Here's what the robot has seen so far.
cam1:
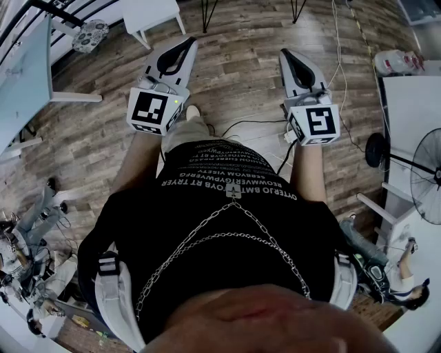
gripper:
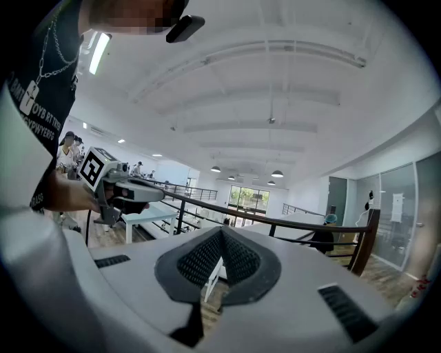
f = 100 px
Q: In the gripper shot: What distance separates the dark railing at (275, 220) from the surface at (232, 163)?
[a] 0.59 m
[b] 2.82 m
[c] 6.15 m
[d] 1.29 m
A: c
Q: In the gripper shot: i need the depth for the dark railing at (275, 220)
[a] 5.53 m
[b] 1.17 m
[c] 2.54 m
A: b
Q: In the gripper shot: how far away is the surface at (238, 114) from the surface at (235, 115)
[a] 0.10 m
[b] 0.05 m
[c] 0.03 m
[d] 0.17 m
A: d
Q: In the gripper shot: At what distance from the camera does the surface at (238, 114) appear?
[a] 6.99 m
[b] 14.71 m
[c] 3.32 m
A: c
